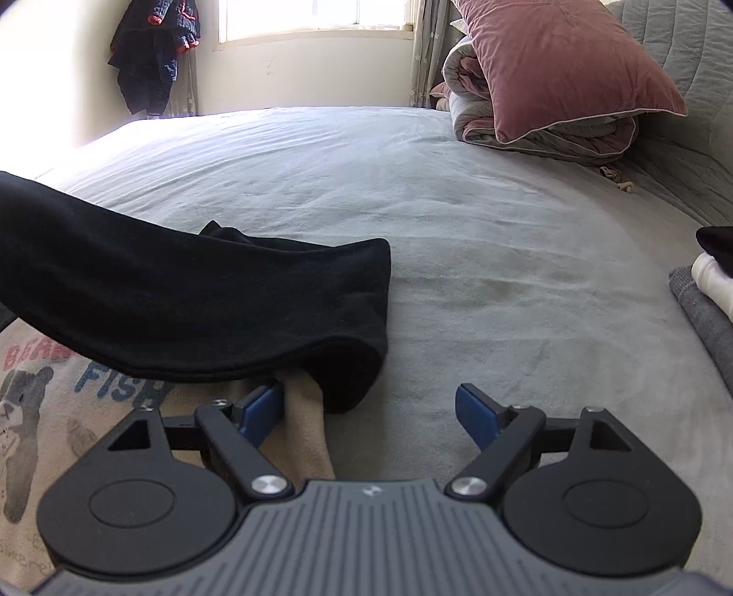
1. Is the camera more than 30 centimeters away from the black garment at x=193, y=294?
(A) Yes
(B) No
B
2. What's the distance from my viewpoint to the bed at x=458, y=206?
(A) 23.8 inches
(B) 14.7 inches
B
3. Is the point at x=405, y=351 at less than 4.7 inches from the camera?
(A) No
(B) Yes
A
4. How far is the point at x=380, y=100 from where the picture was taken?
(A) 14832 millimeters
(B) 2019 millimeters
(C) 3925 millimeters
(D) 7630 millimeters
B
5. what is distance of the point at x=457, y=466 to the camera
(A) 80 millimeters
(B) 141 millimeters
B
